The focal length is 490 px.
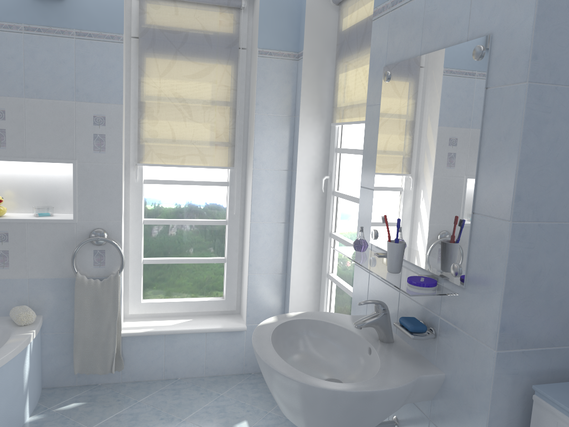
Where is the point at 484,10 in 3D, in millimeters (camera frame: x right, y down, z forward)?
(533, -539, 1312)

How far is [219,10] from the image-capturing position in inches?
118

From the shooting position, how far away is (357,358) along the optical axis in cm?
173

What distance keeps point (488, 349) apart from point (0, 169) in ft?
9.00

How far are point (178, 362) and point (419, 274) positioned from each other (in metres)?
2.02

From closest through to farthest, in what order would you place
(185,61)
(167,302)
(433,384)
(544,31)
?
(544,31) → (433,384) → (185,61) → (167,302)

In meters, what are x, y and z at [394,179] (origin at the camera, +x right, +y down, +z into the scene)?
(0.40, -0.12, 1.77)

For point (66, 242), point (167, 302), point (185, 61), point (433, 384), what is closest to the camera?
point (433, 384)

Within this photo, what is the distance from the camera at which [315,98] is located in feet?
9.72

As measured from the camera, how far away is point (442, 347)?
58.2 inches

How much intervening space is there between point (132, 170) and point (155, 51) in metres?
0.73

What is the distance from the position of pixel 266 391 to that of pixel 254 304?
529 mm

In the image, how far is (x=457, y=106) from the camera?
1413 millimetres

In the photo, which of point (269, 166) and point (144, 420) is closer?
point (144, 420)

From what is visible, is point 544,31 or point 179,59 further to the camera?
point 179,59

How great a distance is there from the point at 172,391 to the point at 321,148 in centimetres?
172

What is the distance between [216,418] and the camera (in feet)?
8.79

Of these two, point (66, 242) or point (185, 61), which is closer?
point (66, 242)

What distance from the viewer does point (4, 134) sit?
265 centimetres

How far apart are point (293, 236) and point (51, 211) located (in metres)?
1.43

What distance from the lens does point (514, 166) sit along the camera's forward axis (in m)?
1.20

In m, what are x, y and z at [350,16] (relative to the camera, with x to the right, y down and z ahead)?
(0.36, -1.06, 2.66)

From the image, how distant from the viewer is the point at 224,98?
10.1ft
